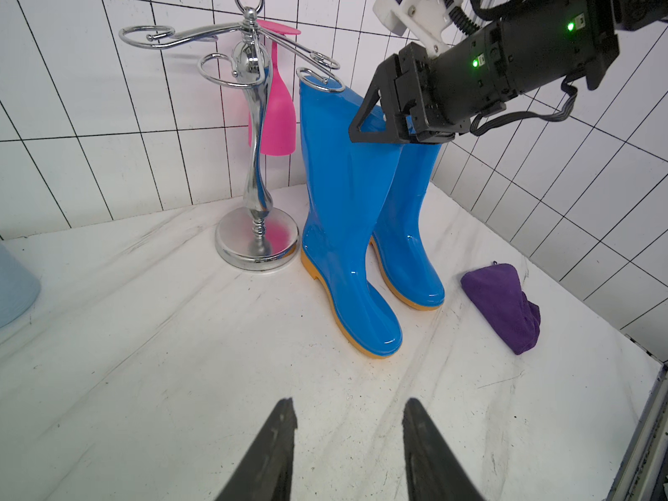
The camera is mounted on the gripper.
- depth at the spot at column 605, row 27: 16.7cm.
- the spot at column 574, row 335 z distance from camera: 50.7cm.
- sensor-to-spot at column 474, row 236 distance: 66.0cm.
